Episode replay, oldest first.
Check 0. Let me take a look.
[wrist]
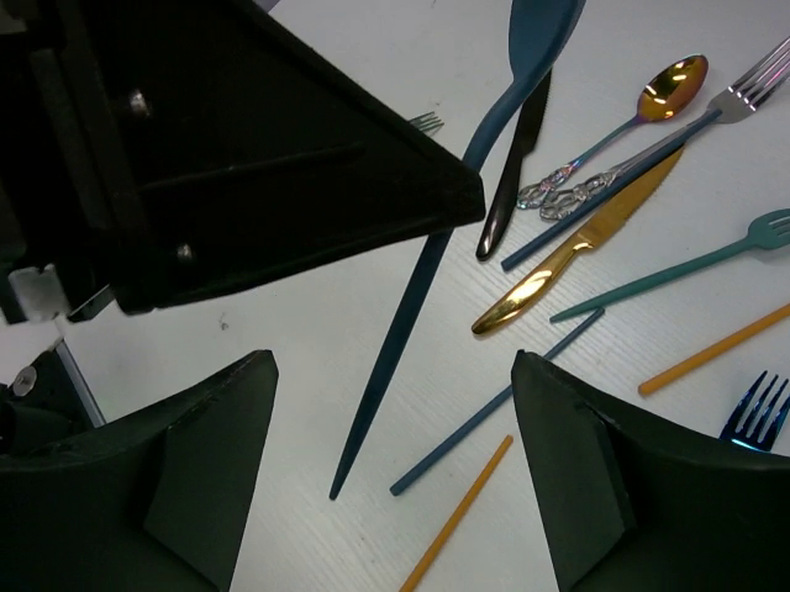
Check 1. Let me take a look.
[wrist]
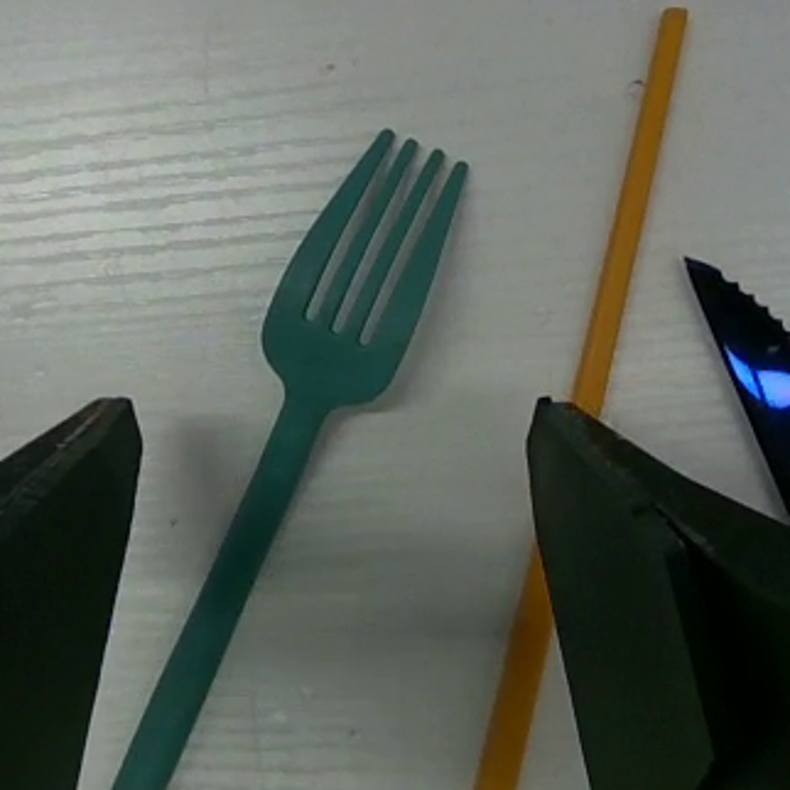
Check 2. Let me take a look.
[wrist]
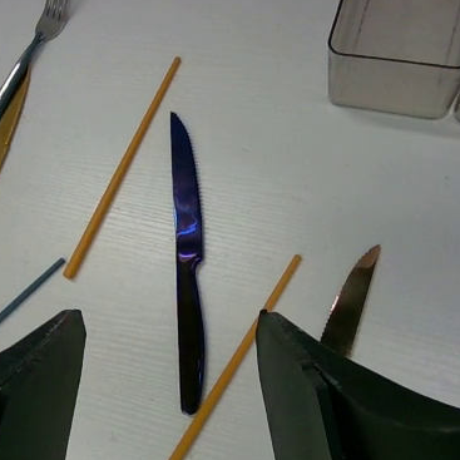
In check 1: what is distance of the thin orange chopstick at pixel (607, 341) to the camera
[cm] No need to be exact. 16cm
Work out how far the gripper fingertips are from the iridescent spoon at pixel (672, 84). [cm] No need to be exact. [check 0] 33cm
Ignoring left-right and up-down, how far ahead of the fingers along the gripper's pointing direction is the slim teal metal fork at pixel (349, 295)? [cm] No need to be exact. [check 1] 2cm
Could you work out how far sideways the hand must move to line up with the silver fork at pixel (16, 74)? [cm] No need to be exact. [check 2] left 13cm
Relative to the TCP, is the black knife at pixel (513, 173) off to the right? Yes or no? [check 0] yes
